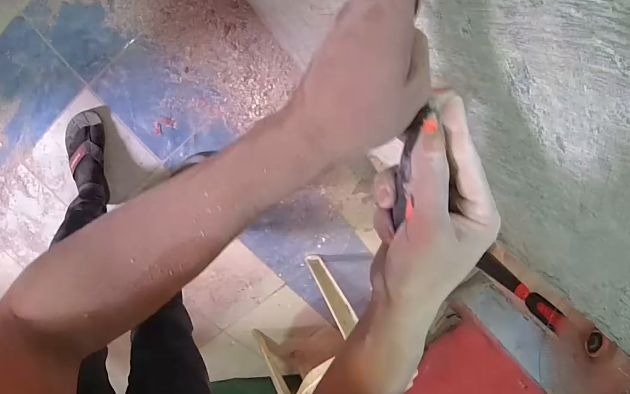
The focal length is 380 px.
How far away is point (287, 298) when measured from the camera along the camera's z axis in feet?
4.26

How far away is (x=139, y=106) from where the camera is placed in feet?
2.91

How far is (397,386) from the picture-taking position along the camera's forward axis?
27.7 cm

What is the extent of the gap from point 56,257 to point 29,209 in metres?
0.95

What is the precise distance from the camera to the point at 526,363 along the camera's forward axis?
1.15 m

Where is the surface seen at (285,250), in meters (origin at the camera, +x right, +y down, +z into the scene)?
(-0.097, 0.175, 1.221)

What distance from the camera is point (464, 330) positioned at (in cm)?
166.9

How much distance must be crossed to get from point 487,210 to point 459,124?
6.1 cm

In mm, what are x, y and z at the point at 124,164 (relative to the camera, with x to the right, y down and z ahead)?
(-518, -90, 929)

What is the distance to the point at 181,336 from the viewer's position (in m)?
0.55

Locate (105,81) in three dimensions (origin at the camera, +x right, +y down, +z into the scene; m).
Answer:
(-0.538, -0.304, 0.829)

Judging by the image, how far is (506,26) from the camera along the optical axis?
9.87 inches

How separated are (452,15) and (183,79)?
774mm

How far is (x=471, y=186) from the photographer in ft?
0.78

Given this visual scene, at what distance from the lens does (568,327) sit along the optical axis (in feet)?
2.85

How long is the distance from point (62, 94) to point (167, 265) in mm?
873

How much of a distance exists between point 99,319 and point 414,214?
208mm
